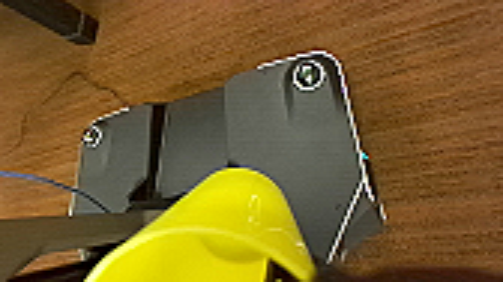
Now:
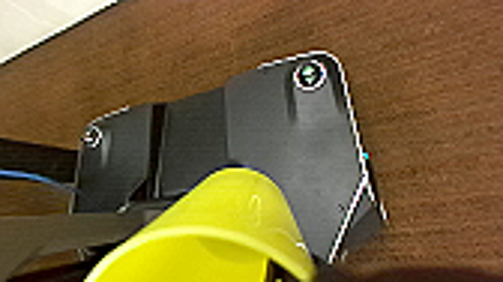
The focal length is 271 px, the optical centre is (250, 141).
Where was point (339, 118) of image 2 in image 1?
[339, 119]
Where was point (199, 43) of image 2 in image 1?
[198, 43]
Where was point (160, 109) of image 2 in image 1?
[160, 109]
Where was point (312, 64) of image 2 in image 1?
[312, 64]
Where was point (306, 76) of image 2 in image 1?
[306, 76]
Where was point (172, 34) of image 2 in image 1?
[171, 34]
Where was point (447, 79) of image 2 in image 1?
[447, 79]
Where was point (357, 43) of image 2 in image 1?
[357, 43]
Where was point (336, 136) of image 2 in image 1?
[336, 136]
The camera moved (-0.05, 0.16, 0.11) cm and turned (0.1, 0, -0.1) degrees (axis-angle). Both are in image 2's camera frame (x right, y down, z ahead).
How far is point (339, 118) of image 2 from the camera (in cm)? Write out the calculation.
In image 1: (339, 119)
Lens distortion: small
Corrected for the turn = (339, 119) rotated by (-0.1, 0, 0.1) degrees = (339, 120)
Disparity in y = 120 - 118 = 2 px, too small to triangulate
Depth ≈ 45.6 cm
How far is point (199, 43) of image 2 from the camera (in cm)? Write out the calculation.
In image 1: (198, 43)
Lens distortion: small
Corrected for the turn = (198, 43) rotated by (-0.1, 0, 0.1) degrees = (198, 43)
Disparity in x = 198 - 199 = -1 px, too small to triangulate
Depth ≈ 84.8 cm
